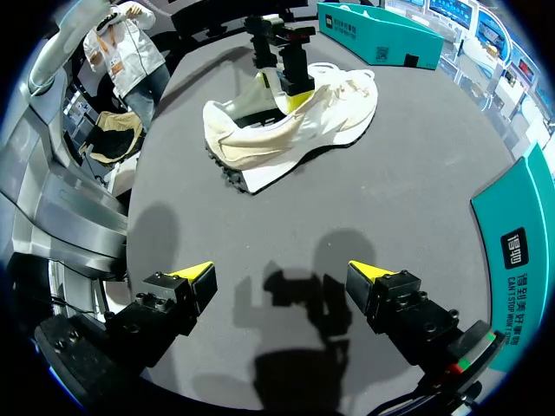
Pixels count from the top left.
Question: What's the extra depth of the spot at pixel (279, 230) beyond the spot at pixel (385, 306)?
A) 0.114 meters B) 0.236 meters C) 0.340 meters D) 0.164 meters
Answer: D)

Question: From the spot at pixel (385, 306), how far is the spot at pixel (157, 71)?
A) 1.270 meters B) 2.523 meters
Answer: A)

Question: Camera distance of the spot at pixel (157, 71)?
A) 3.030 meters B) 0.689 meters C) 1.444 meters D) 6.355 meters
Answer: B)

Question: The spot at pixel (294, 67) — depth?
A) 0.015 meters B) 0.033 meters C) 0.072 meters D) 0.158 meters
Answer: D)

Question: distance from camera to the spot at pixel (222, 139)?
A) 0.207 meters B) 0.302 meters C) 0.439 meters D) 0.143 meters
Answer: A)

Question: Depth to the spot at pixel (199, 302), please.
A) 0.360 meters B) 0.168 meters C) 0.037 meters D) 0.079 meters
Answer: D)

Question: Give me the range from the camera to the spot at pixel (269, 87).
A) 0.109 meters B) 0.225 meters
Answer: B)

